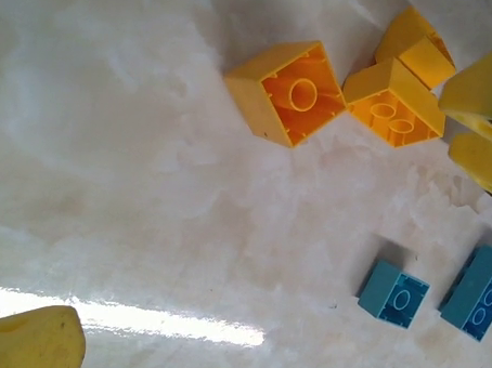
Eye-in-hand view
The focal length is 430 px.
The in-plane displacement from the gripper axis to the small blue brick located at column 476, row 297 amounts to 5.0 inches to the right and 5.4 inches down.
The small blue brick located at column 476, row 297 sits 9.7 inches from the gripper's fingertips.
